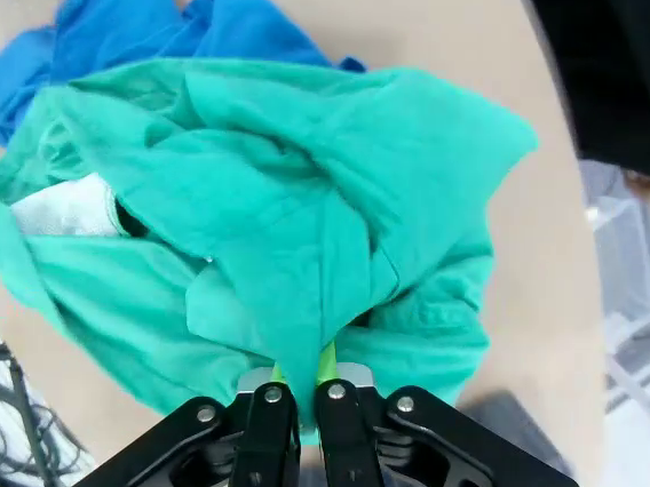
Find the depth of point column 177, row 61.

~19.0 centimeters.

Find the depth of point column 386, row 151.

~15.8 centimeters.

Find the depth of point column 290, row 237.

~14.9 centimeters.

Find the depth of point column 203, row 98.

~16.6 centimeters.

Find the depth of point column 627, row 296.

~129.1 centimeters.

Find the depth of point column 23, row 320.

~34.4 centimeters.

